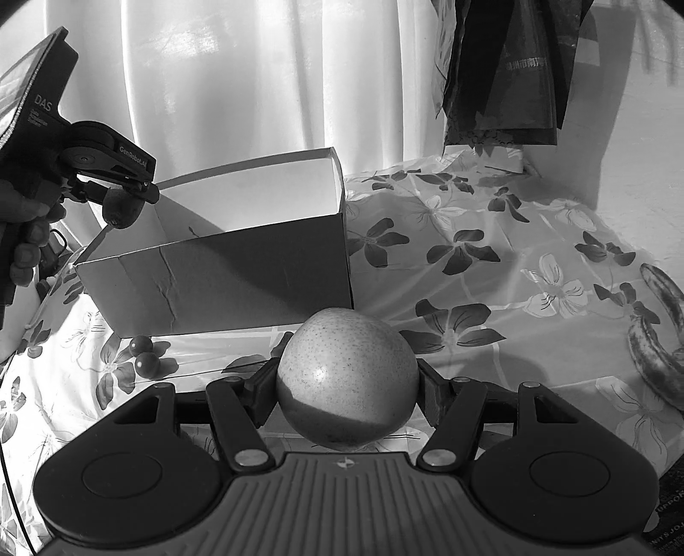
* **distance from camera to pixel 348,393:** 98 mm.
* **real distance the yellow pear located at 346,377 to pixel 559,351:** 246 mm.
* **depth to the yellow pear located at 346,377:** 99 mm.
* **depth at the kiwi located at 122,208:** 227 mm.
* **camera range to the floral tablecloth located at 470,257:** 361 mm.
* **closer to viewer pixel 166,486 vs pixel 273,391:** Pixel 166,486.
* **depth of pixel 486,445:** 182 mm.
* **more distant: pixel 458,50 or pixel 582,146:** Pixel 582,146.
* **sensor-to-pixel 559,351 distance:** 242 mm.
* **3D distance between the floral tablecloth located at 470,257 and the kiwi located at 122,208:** 375 mm.
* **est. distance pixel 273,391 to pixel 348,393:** 31 mm.
